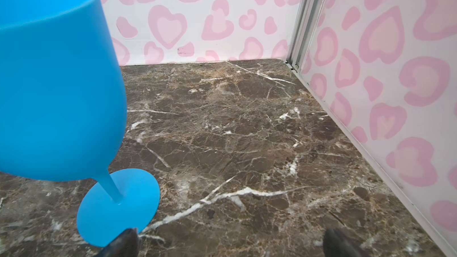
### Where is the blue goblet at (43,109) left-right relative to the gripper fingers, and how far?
left by 7.2 cm

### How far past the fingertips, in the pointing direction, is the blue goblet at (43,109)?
roughly 0.9 cm

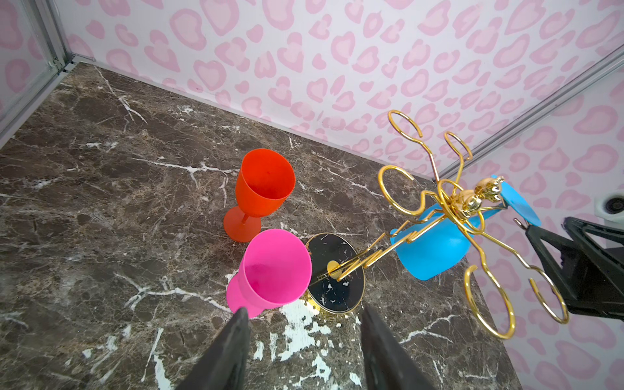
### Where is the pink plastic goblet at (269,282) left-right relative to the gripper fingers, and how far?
left by 4.9 cm

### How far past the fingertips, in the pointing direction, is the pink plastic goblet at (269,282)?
roughly 18.4 cm

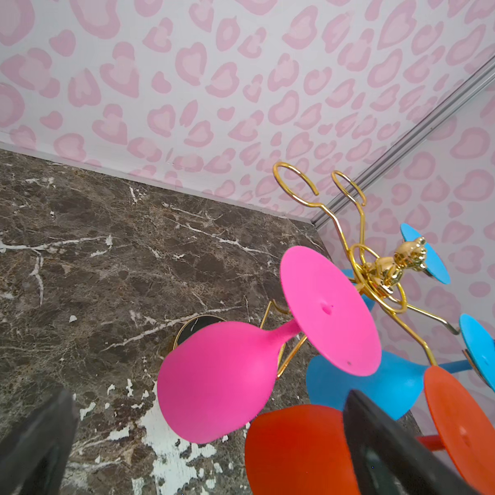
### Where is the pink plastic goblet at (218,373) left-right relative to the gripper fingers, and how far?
right by 1.1 cm

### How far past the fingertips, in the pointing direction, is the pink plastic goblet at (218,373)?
roughly 8.4 cm

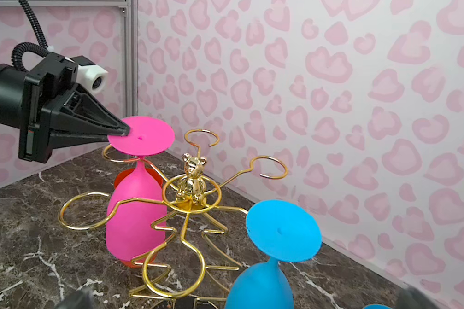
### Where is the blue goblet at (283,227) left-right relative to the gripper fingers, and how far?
right by 4.4 cm

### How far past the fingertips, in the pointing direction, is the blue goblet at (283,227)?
roughly 17.3 cm

